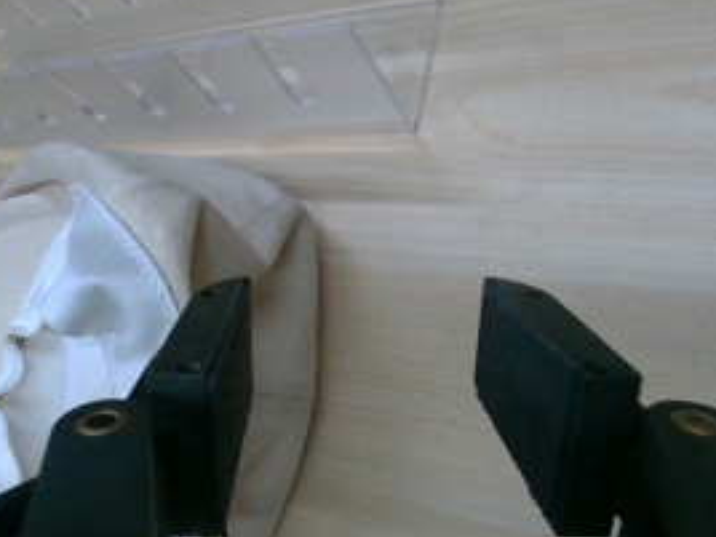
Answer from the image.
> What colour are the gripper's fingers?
Black
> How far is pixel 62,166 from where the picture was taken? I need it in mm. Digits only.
230
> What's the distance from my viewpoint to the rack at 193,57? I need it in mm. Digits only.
224
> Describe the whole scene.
Two dark gripper fingers reach in from the bottom of the view, above a pale wood-grain surface. A beige fabric item with a white fabric part lies on the left. A transparent plastic piece with a row of slots is at the top left.
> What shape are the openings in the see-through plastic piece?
They are long, narrow slots set at a slant.
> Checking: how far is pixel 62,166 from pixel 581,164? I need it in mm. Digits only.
199
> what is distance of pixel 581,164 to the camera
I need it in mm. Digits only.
209
